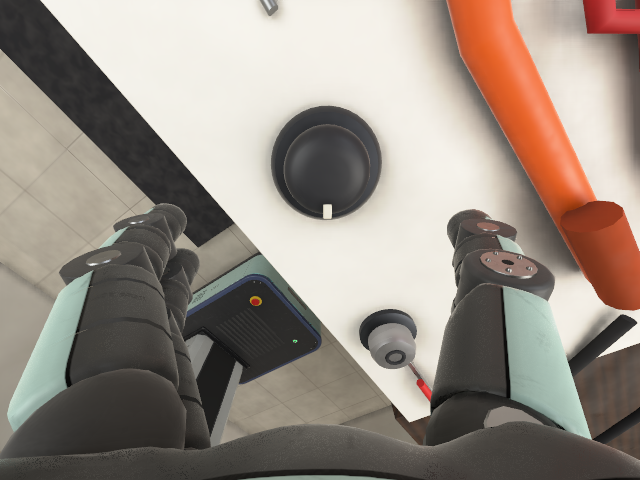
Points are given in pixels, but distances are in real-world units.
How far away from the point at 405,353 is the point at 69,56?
132.1 centimetres

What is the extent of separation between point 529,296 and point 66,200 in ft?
5.029

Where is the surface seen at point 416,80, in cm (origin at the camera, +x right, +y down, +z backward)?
(8.6, -14.2, -21.7)

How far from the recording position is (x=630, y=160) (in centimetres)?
24.9

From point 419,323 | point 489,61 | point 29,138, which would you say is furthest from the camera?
point 29,138

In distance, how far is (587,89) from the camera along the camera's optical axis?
0.221 meters

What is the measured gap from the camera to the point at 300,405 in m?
1.721

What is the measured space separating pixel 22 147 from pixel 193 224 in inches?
27.02

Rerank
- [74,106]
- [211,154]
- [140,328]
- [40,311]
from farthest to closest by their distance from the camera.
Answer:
[40,311] > [74,106] > [211,154] > [140,328]

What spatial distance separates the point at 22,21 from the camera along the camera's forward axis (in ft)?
2.561

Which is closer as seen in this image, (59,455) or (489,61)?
(59,455)

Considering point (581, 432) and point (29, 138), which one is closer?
point (581, 432)

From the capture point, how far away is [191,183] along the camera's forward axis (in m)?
1.012

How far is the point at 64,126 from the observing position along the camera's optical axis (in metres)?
0.930

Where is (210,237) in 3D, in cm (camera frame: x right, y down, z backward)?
(-50.3, -1.1, -112.1)

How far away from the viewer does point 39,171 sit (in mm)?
1003

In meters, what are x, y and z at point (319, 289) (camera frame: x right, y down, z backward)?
(-0.001, 0.064, -0.318)

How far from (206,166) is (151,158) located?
3.081 ft

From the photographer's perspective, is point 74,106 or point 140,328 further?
point 74,106

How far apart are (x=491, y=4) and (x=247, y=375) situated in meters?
1.381

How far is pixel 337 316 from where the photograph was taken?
13.33 inches

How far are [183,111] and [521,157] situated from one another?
318mm

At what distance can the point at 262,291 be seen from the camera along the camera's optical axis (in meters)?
0.958
